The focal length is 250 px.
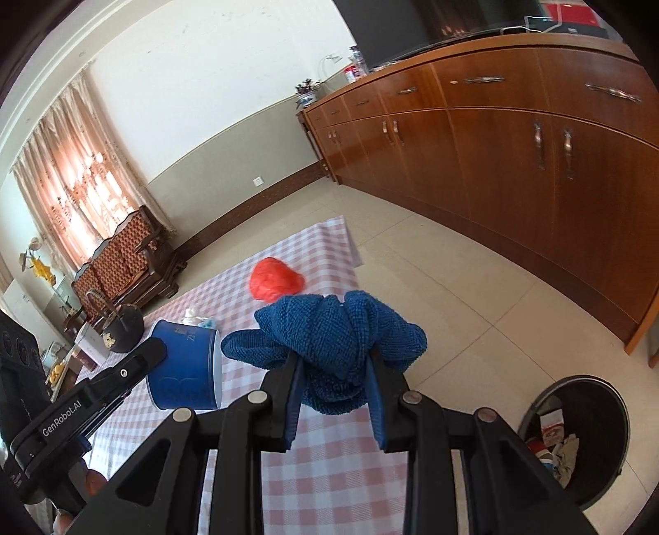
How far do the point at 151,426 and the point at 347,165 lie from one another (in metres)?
1.864

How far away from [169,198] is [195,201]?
0.311m

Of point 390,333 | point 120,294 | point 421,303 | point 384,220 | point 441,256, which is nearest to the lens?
point 390,333

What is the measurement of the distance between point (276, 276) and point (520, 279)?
82.7 cm

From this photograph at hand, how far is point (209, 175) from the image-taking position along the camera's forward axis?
2204mm

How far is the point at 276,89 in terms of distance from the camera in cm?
199.3

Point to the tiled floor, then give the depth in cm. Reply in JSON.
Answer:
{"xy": [453, 288], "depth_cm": 82.2}

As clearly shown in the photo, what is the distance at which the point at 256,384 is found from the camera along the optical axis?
0.858 ft

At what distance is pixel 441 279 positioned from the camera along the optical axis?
34.47 inches

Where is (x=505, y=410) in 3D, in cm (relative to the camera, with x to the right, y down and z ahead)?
(42.8, 31.3, 46.0)

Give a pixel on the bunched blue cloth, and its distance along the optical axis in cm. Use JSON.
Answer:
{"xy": [329, 329], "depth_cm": 10.5}

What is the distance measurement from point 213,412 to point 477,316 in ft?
2.624

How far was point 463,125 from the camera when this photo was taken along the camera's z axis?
612 mm

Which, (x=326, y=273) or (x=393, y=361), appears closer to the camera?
(x=393, y=361)

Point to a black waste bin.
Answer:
(580, 433)

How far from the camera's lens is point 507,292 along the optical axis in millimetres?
701

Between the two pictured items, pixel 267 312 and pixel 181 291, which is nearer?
pixel 267 312

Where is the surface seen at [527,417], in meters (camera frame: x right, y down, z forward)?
(0.304, 0.209, 0.263)

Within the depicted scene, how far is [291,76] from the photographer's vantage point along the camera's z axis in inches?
77.28

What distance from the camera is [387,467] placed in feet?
0.524
